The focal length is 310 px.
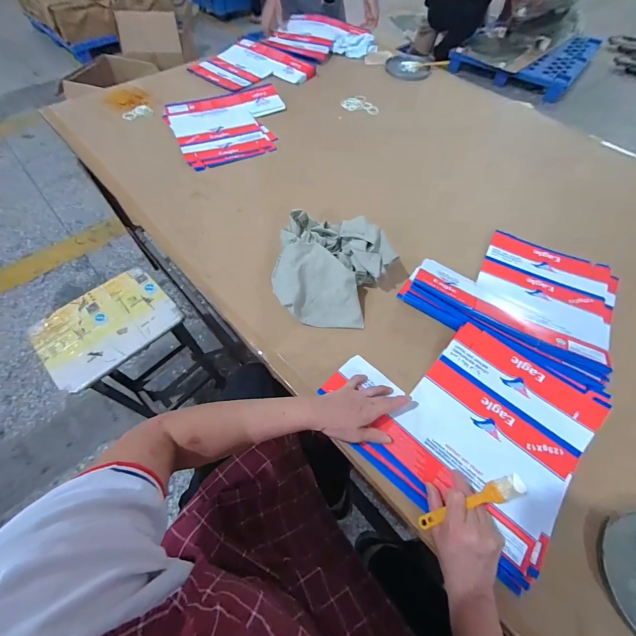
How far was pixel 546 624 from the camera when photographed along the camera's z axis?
39.4 cm

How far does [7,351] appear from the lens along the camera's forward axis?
122.2 cm

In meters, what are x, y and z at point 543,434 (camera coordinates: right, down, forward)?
(0.347, 0.179, 0.477)

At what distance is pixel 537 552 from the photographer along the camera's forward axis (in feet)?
1.31

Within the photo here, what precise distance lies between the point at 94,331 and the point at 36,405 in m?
0.71

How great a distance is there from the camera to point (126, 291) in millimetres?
804

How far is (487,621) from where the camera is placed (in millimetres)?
346

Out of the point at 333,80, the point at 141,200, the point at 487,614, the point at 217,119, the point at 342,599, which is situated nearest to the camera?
the point at 487,614

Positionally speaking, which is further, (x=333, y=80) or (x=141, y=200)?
(x=333, y=80)

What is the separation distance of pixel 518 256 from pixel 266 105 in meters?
0.85

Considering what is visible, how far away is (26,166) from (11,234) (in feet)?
2.04

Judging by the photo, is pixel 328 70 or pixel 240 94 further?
pixel 328 70

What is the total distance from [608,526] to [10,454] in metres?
1.58

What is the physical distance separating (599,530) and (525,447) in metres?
0.12

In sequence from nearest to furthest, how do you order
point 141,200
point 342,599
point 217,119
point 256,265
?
point 342,599 → point 256,265 → point 141,200 → point 217,119

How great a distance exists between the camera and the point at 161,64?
6.686 ft

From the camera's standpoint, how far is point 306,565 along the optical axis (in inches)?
17.49

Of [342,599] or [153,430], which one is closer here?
[153,430]

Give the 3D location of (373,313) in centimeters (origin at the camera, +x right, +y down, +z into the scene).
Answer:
(11.3, -0.9, 63.1)

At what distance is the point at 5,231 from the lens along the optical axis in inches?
65.18

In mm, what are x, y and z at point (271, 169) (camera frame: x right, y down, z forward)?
(-125, -402, 838)

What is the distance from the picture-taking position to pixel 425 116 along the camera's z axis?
1.01 m

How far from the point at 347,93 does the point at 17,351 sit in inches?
62.68
